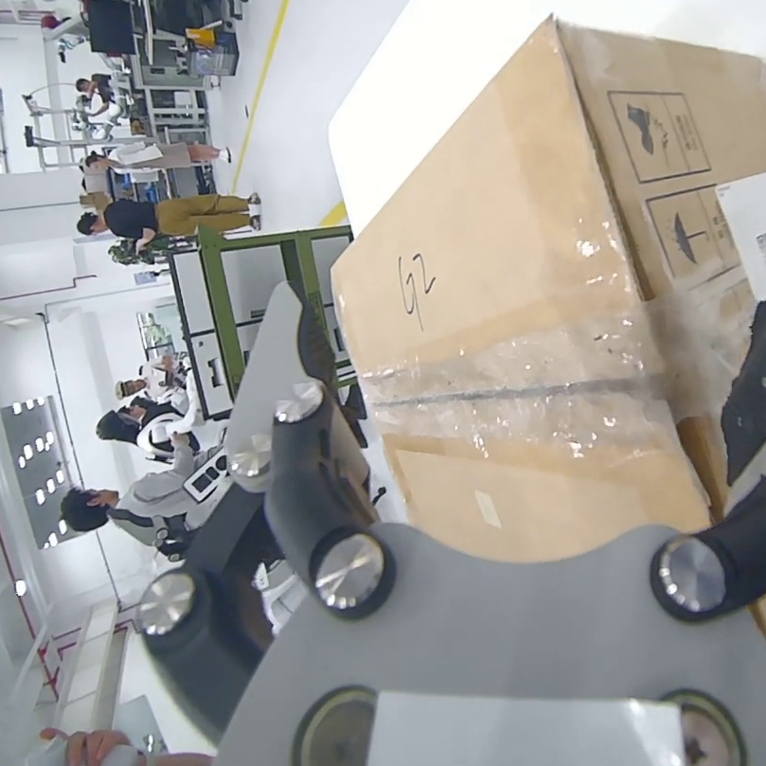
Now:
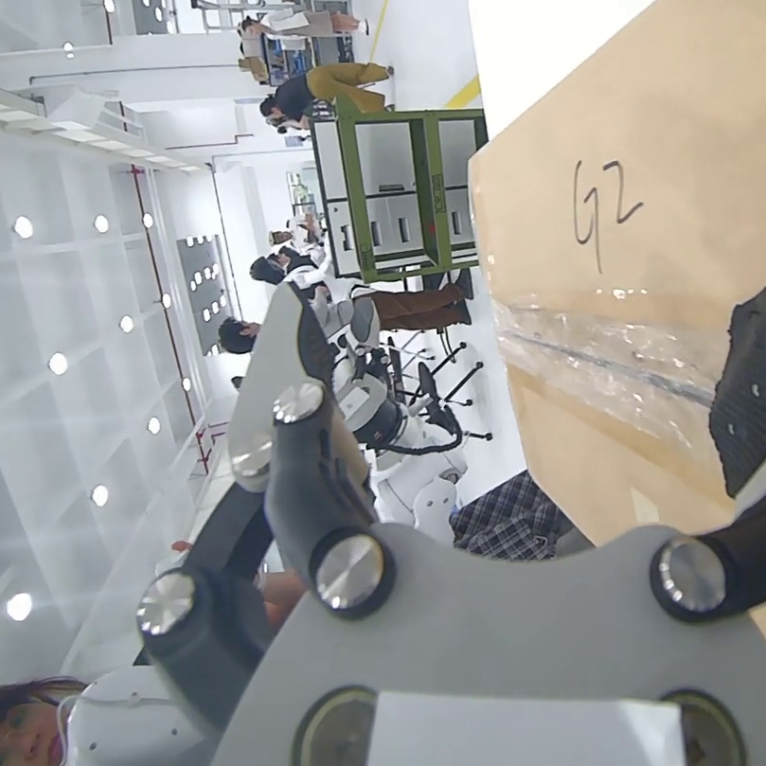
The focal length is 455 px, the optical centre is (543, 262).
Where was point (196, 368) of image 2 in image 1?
[31, 566]
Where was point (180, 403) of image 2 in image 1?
[14, 613]
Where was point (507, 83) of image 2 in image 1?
[372, 201]
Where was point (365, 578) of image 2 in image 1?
on the gripper
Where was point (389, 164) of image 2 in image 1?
[260, 289]
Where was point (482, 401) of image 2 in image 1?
hidden
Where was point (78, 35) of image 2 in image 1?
out of view
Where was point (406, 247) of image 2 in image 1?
hidden
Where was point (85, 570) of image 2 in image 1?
out of view
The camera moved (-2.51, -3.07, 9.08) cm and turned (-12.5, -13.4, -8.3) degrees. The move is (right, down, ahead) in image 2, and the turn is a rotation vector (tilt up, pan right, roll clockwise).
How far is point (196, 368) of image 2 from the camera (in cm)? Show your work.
In image 1: (31, 566)
Lens distortion: too large to triangulate
Estimated depth ~ 575.7 cm
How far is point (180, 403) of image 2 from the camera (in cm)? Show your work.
In image 1: (14, 613)
Lens distortion: too large to triangulate
Estimated depth ~ 562.3 cm
